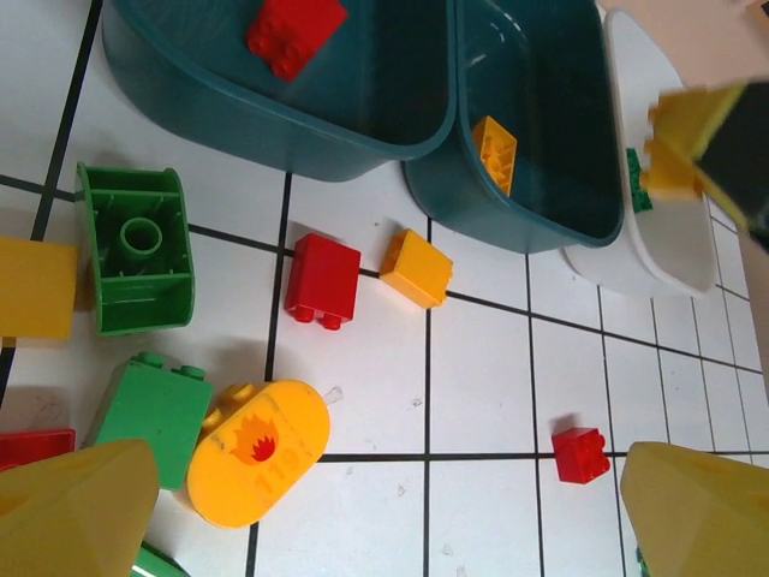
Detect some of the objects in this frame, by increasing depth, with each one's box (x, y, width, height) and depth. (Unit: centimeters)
yellow toy block: [0, 237, 78, 104]; 15.1 cm
red toy block: [0, 429, 76, 42]; 15.5 cm
green toy block: [85, 352, 128, 138]; 16.7 cm
green toy block: [76, 162, 119, 173]; 17.2 cm
yellow oval toy block: [185, 381, 145, 147]; 18.2 cm
red toy block: [285, 233, 75, 98]; 23.6 cm
red toy block: [246, 0, 101, 82]; 23.7 cm
yellow toy block: [380, 230, 73, 79]; 27.2 cm
teal plastic bin: [102, 0, 355, 182]; 28.8 cm
red toy block: [552, 428, 58, 56]; 32.7 cm
yellow toy block: [472, 117, 45, 79]; 33.6 cm
teal plastic bin: [405, 0, 217, 252]; 40.8 cm
green toy block: [626, 148, 26, 65]; 44.1 cm
white plastic bin: [565, 11, 151, 286]; 45.1 cm

